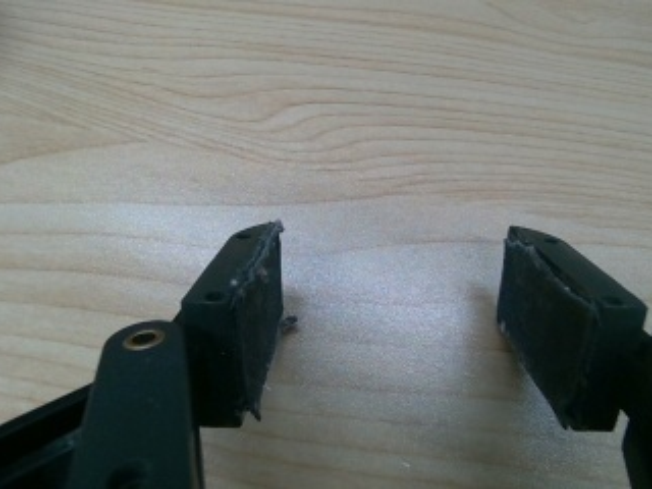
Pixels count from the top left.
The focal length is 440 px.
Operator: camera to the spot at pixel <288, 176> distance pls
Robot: 5.0 in
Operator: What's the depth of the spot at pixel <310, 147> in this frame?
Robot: 5.2 in
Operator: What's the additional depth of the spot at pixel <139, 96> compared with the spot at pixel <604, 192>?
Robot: 1.0 in
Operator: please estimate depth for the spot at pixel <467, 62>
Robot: 5.9 in
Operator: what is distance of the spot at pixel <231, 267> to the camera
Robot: 3.0 in
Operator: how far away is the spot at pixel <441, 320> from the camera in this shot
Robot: 4.1 in
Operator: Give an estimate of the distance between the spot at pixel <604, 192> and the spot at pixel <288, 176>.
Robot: 3.6 in
